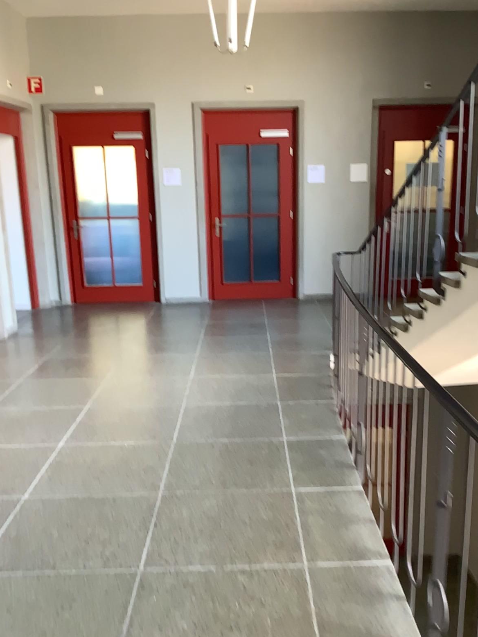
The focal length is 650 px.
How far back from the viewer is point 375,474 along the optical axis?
3167 millimetres

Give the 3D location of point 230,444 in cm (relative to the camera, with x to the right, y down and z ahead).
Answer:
(-5, 77, 398)

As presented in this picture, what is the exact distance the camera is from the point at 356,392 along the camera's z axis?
348cm

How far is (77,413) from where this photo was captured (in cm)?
453

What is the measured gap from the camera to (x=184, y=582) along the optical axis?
103 inches

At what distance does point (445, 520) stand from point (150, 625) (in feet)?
3.79

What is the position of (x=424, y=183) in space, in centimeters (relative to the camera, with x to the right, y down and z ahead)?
(126, -92, 444)

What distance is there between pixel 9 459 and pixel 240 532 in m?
1.59

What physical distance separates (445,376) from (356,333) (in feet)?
5.83

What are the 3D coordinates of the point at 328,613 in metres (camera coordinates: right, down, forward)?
(0.33, 1.10, 2.40)

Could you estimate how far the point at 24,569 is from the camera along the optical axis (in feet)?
8.93

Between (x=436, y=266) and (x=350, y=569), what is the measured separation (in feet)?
7.81

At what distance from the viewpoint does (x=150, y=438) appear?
4092 mm

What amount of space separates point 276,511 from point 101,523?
32.8 inches

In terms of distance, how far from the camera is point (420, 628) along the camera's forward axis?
2293mm

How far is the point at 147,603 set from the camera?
249 centimetres

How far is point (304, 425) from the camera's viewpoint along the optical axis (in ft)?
14.0
